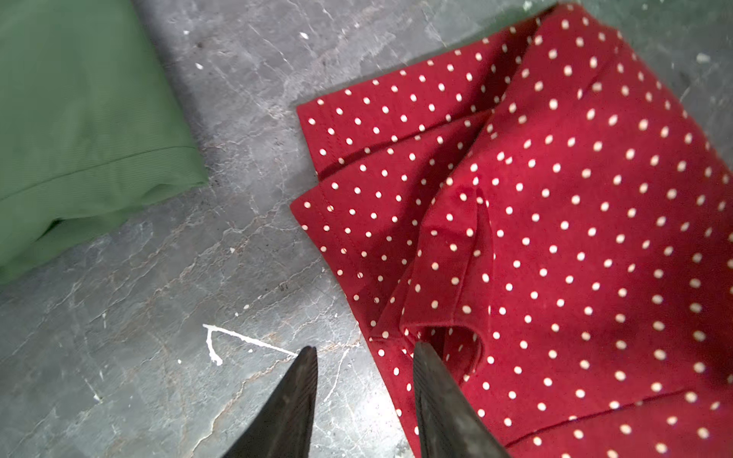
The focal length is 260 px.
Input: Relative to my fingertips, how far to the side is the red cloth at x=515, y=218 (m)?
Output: right: 0.082
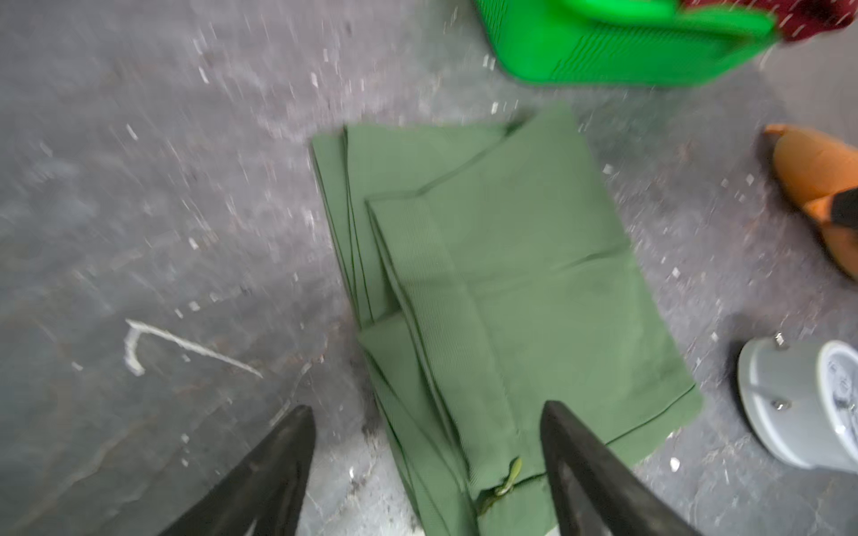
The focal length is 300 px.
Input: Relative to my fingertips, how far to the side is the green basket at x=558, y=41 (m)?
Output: right: 0.104
